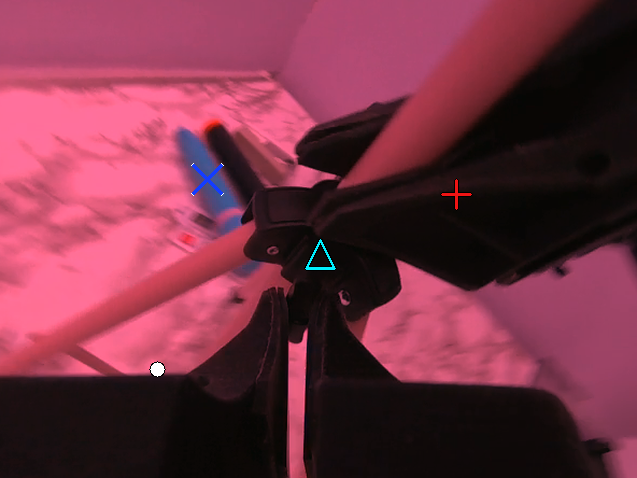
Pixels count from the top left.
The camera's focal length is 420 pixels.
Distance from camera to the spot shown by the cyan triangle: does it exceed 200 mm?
No
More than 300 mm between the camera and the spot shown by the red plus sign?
No
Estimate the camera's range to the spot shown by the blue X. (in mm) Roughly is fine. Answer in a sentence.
In camera coordinates, the spot shown by the blue X has a depth of 525 mm.
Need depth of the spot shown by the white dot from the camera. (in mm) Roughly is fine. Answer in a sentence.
The distance from the camera to the spot shown by the white dot is 381 mm.
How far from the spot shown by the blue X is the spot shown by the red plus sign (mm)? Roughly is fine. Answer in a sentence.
In the real scene, the spot shown by the red plus sign and the spot shown by the blue X are separated by 443 mm, point to point.
